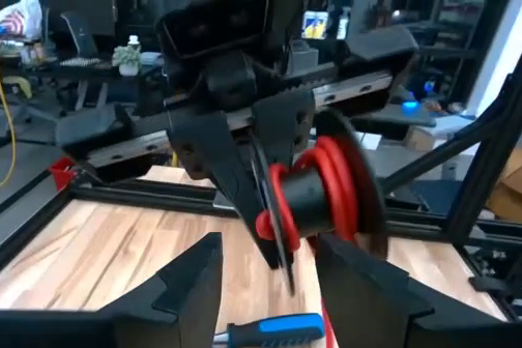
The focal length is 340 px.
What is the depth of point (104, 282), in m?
0.478
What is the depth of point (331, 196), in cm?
13.3
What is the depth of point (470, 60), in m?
3.075
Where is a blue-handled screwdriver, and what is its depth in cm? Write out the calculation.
Pixel: (290, 330)
Edge pixels: (266, 318), (270, 347)
Size in pixels = sqrt((270 - 266)^2 + (347 - 318)^2) = 29 px
Actual size: about 3.3 cm
Depth = focal length * actual size / size in pixels = 340 * 3.3 / 29 = 38.7 cm
